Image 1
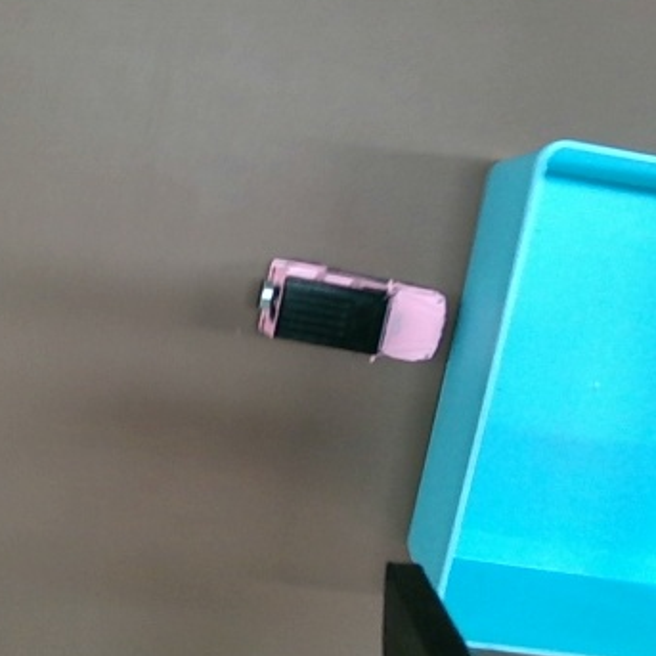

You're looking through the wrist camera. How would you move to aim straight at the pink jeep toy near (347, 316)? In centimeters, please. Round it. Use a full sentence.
In the plane perpendicular to the gripper's axis, the tool must move to align with the pink jeep toy near (347, 316) by 10 cm right and 2 cm up.
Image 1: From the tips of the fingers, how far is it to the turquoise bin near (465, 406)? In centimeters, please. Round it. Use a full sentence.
The Euclidean distance from the gripper fingertips to the turquoise bin near (465, 406) is 32 cm.
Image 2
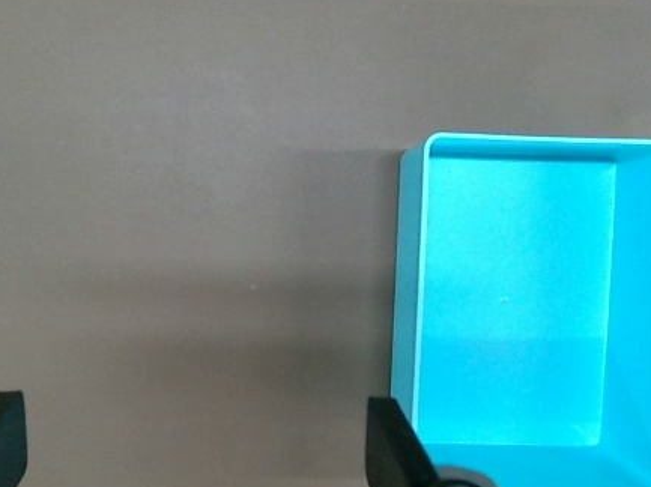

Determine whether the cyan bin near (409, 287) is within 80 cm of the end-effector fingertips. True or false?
True
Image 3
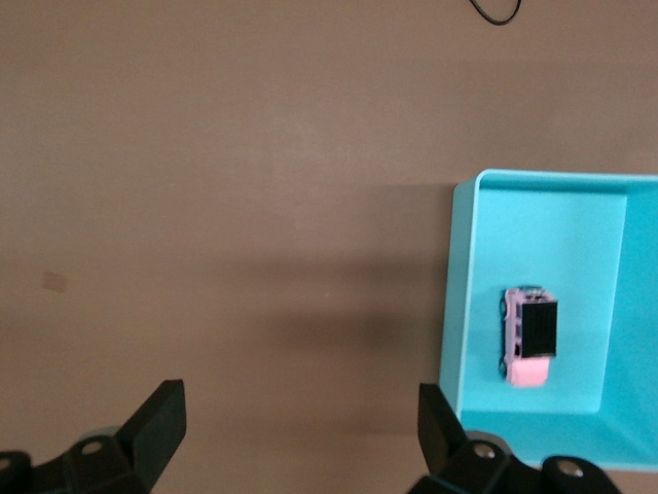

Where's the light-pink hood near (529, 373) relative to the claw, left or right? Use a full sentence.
The light-pink hood near (529, 373) lies to the gripper's right.
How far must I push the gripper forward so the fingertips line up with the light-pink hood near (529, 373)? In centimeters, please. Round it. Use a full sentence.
In the gripper's forward direction, the gap from the tips to the light-pink hood near (529, 373) measures 30 cm.
